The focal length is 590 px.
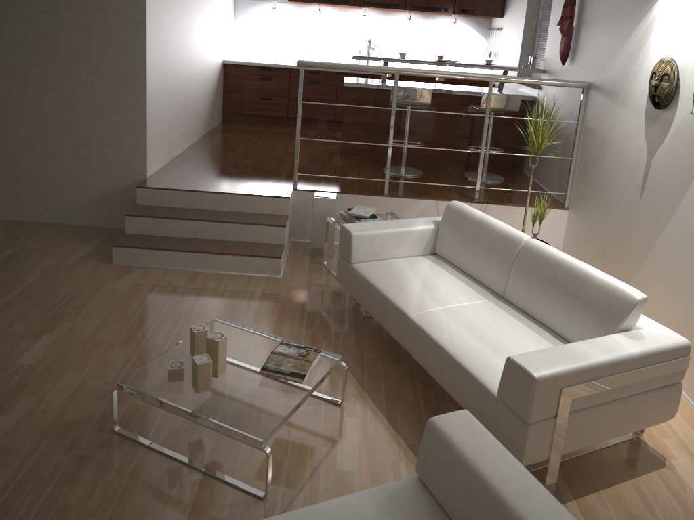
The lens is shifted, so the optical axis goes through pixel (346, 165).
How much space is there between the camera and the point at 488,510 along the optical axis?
162 cm

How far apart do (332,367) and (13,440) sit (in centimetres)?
137

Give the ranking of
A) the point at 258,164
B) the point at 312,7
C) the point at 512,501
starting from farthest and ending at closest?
the point at 312,7
the point at 258,164
the point at 512,501

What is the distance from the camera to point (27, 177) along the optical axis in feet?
16.0

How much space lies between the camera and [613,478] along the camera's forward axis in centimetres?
253

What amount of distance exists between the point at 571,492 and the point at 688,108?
214 cm

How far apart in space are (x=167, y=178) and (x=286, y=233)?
117cm

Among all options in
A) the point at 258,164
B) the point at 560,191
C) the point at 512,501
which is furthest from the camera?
the point at 258,164

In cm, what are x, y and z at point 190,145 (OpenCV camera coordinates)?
(-164, -21, 623)

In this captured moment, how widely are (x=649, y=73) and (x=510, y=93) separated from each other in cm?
237

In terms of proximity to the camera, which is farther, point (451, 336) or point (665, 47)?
point (665, 47)

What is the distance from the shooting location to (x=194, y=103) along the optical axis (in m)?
6.26

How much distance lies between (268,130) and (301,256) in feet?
9.97

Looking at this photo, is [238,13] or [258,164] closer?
[258,164]

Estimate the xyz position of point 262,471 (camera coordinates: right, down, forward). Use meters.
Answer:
(-0.34, 1.25, 2.41)

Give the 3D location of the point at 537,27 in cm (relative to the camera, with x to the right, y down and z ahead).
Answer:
(210, -151, 652)

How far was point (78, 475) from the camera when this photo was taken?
2320 millimetres

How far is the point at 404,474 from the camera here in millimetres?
2454

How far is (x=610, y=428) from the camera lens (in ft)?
8.08

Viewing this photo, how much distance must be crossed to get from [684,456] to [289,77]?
19.6 feet

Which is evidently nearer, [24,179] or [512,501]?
[512,501]

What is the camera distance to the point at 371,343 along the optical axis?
11.3 feet

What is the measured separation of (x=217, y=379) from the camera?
8.47 feet
